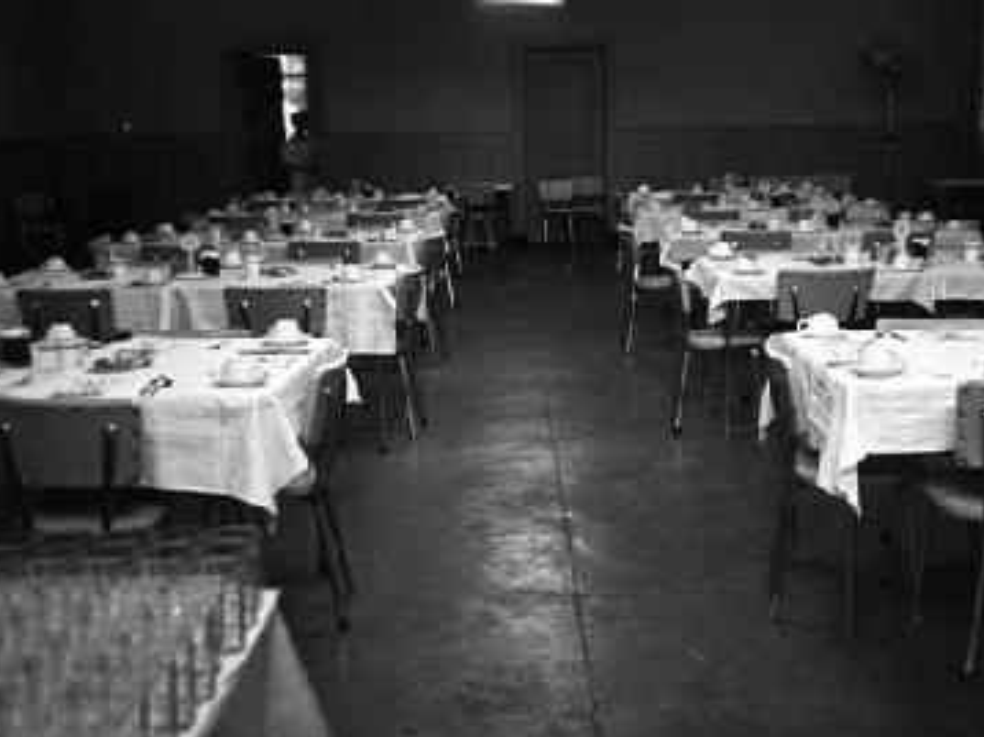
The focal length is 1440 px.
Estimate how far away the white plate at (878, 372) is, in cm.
394.8
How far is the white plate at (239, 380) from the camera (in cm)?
402.0
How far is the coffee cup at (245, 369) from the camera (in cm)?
403.1
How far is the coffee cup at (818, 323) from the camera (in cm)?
453.5
